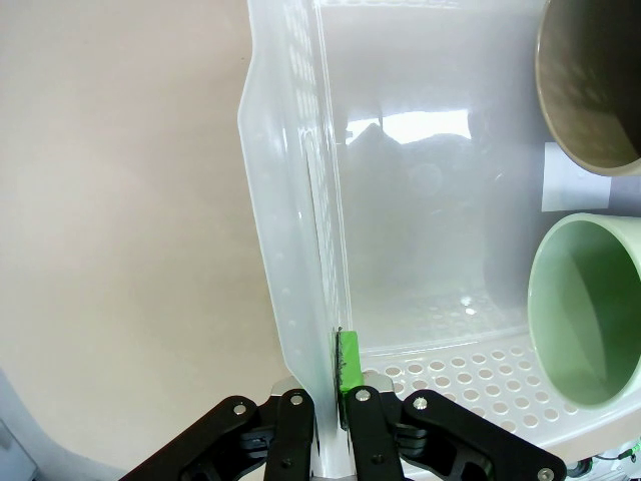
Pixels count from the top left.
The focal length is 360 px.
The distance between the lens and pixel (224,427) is 87 mm.
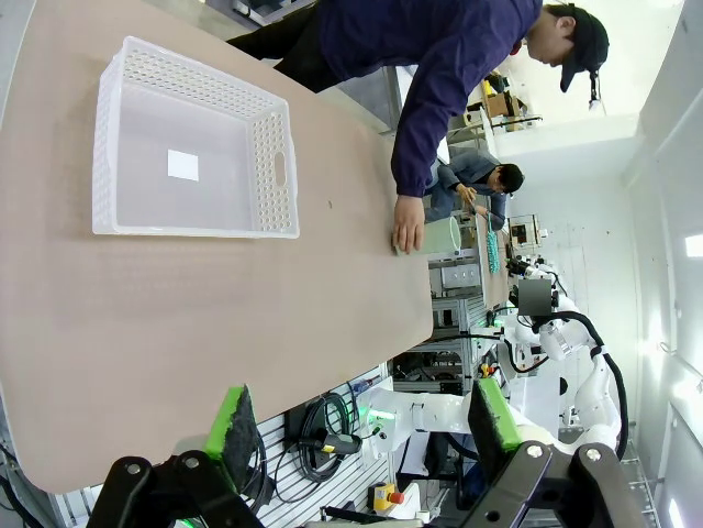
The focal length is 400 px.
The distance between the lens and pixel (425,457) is 2300 mm.
